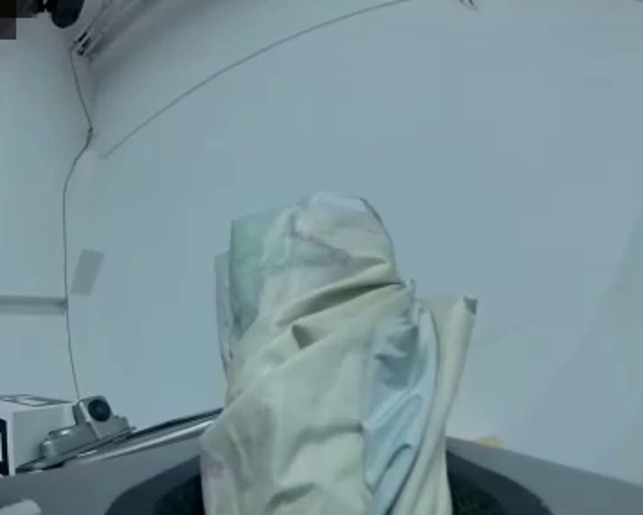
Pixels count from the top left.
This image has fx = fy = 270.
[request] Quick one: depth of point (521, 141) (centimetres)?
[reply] 62.4 centimetres
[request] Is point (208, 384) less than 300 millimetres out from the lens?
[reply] no
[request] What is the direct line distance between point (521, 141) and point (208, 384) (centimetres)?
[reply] 113.8 centimetres
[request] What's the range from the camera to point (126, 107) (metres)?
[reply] 1.093 metres
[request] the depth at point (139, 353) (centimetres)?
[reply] 82.0 centimetres
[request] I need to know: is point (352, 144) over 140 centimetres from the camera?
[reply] no
